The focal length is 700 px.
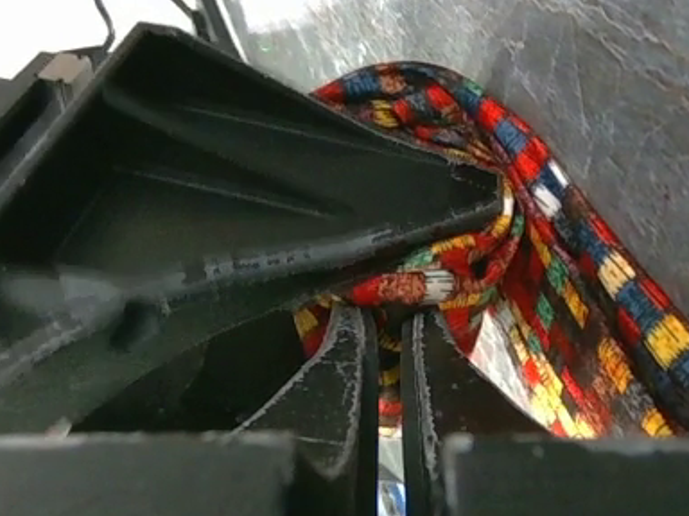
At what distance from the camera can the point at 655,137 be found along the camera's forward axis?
0.10 metres

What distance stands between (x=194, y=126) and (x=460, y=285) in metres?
0.06

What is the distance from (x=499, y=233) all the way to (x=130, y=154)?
0.07 metres

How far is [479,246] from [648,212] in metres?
0.04

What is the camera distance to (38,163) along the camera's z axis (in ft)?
0.37

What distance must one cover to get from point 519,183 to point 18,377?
9.4 cm

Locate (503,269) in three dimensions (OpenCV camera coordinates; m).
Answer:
(0.034, 0.002, 0.146)

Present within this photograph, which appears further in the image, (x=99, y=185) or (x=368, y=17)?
(x=368, y=17)

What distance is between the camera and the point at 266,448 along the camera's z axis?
0.04 meters

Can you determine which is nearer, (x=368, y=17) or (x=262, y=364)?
(x=262, y=364)

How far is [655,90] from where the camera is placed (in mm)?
99

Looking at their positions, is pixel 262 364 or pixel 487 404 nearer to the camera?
pixel 487 404

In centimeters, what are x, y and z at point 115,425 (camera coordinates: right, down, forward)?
(-4.6, 3.4, 14.8)

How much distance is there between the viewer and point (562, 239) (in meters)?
0.13

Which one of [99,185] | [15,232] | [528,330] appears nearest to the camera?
[15,232]

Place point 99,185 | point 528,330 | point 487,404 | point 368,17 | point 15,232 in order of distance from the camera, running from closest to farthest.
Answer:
point 487,404 → point 15,232 → point 99,185 → point 528,330 → point 368,17

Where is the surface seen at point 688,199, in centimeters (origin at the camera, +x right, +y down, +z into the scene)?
(5.1, -0.9, 10.0)

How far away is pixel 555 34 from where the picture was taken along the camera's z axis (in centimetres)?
11.9

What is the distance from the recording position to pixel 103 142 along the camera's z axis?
0.13 m

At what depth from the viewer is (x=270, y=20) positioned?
358 millimetres

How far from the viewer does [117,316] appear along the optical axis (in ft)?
0.34

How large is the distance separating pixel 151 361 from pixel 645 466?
9.3 centimetres

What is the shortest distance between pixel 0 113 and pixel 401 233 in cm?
7.4
